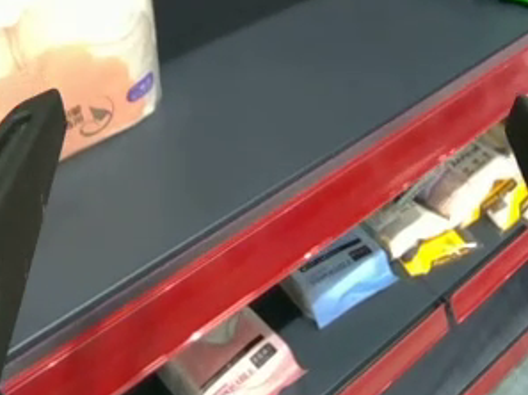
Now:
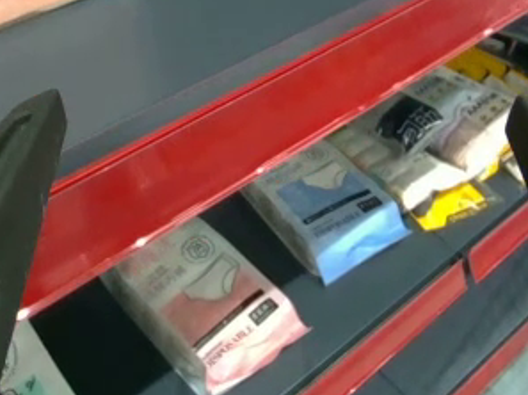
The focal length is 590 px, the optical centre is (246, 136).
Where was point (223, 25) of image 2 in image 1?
[232, 166]
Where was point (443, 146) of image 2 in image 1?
[429, 196]
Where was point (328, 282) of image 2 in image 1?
[321, 325]
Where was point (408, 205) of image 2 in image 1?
[395, 253]
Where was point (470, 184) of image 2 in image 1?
[453, 230]
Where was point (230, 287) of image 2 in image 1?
[233, 332]
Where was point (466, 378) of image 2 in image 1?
out of view
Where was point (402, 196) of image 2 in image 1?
[390, 245]
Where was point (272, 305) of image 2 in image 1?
[271, 349]
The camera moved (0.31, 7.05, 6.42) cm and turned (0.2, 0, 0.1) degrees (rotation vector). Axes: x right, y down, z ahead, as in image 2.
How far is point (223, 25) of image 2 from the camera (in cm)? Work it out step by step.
Same point in image 1: (232, 166)
Lens distortion: small
Without the rotation = (232, 166) rotated by (-0.2, 0, -0.1) degrees = (232, 168)
Disparity in y = 168 − 25 = 143 px
Pixels from centre = 168 − 136 = 32 px
Depth = (focal length × move down − pixels from centre × move ahead) / disparity = (590 × 7.05 − 32 × 6.42) / 143 = (4159.5 − 205.44) / 143 = 3954.06 / 143 = 27.7 cm
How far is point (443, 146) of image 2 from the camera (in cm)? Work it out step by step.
Same point in image 1: (429, 196)
Lens distortion: small
Without the rotation = (429, 196) rotated by (-0.2, 0, -0.1) degrees = (429, 198)
Disparity in y = 198 − 146 = 52 px
Pixels from centre = 198 − 136 = 62 px
Depth = (focal length × move down − pixels from centre × move ahead) / disparity = (590 × 7.05 − 62 × 6.42) / 52 = (4159.5 − 398.04) / 52 = 3761.46 / 52 = 72.3 cm
